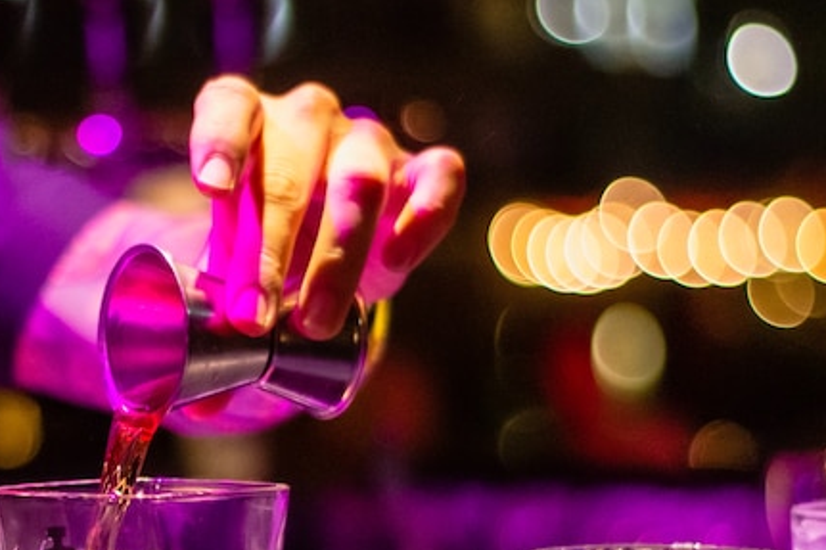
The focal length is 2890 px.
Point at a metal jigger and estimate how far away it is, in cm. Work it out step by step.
Location: (209, 351)
Endpoints: (102, 319), (363, 376)
Apparent span = √((363 − 102)² + (376 − 319)²) = 267 px
Physical span ≈ 9.1 cm
Depth = focal length × physical span ÷ apparent span = 2890 × 9.1 ÷ 267 = 98.5 cm
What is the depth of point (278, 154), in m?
1.078
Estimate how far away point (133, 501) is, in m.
0.945
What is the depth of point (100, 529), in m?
0.947
